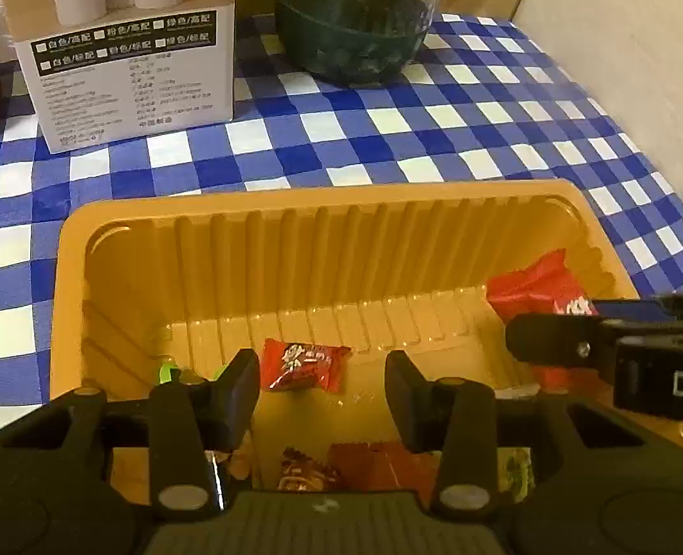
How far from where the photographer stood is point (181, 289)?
0.222 metres

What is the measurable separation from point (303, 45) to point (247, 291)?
21.1 centimetres

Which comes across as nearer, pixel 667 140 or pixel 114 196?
pixel 114 196

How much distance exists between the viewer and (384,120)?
1.166ft

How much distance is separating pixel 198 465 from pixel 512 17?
63.7 cm

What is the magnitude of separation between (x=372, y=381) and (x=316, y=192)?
10.0cm

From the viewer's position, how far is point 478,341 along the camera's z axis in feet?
0.881

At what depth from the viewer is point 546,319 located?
0.554 ft

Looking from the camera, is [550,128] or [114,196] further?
[550,128]

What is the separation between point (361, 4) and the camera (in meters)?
0.296

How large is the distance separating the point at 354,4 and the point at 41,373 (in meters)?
0.304

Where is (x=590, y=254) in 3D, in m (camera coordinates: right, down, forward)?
(0.139, -0.011, 0.242)

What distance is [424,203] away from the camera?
0.228 m

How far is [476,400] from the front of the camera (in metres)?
0.092

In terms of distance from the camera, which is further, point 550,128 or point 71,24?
point 550,128

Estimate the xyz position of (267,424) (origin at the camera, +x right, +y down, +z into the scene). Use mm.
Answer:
(-35, 71, 220)

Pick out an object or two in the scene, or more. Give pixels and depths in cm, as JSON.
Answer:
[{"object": "small red candy", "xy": [305, 364], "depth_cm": 22.5}]

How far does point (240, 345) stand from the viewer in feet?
0.783
